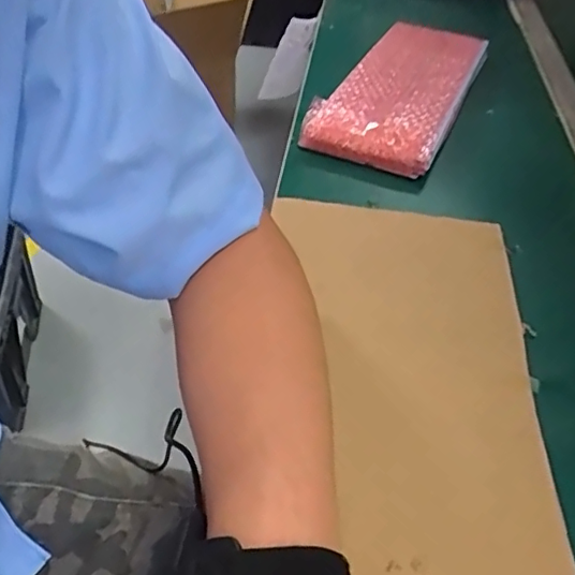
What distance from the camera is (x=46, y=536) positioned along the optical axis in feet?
1.423

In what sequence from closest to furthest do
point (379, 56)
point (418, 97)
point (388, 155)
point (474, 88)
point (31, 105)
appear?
point (31, 105)
point (388, 155)
point (418, 97)
point (379, 56)
point (474, 88)

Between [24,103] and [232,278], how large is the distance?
0.136 m

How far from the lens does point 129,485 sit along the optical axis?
0.492 m

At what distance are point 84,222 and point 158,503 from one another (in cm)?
26.3

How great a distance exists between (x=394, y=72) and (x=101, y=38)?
480mm

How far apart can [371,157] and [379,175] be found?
0.064 ft

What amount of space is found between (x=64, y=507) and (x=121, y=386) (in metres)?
1.005

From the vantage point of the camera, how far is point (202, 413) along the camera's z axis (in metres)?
0.307

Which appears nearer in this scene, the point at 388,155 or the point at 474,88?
the point at 388,155

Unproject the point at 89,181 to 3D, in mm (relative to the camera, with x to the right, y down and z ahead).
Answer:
(-99, -53, 305)

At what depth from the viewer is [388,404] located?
1.429 feet

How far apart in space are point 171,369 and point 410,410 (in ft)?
3.591

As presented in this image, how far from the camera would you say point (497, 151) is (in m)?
0.694

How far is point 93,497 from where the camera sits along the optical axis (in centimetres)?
46.7

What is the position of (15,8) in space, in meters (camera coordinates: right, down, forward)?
(-0.113, -0.116, 0.255)

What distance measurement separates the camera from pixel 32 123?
0.288 metres

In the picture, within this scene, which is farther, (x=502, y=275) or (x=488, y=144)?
(x=488, y=144)

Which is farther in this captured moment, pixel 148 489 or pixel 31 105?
pixel 148 489

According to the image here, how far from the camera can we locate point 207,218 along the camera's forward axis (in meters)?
0.341

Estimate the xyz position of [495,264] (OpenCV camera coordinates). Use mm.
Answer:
(166, -18, 490)

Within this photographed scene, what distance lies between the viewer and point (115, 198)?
314mm

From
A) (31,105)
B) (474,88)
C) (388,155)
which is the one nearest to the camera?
(31,105)
